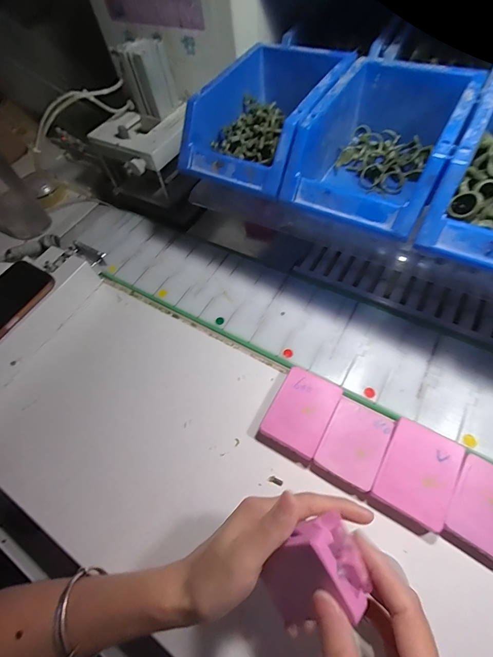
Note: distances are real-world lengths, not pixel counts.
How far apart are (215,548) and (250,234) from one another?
1.280 feet

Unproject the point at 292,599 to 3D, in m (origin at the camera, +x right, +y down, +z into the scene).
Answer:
(0.030, 0.179, 0.210)

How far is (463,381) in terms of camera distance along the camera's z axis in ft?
1.07

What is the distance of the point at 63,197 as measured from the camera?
590 millimetres

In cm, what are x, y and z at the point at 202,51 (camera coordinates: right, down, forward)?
(-5.6, -35.7, 40.8)

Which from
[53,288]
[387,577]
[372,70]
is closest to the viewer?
[387,577]

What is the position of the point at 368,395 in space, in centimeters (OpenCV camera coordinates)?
(12.8, 7.0, 33.2)

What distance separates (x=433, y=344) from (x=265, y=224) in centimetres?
22.8

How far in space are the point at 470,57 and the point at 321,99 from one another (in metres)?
0.20

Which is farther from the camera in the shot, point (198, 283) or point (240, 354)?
point (198, 283)

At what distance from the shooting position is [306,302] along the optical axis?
15.67 inches

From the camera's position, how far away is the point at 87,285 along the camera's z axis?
44.2 centimetres

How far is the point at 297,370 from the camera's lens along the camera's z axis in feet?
1.11

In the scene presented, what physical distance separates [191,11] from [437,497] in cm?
58.2

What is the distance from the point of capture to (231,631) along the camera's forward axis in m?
0.25

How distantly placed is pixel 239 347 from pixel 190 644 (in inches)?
10.50

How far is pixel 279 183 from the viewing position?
0.30 m

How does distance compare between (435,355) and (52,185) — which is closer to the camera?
(435,355)

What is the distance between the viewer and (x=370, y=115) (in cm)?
35.4

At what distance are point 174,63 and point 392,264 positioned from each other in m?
0.40

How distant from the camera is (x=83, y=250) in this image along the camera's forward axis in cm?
46.4

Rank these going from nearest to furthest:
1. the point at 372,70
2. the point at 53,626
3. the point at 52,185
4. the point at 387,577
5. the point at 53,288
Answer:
the point at 387,577 < the point at 53,626 < the point at 372,70 < the point at 53,288 < the point at 52,185
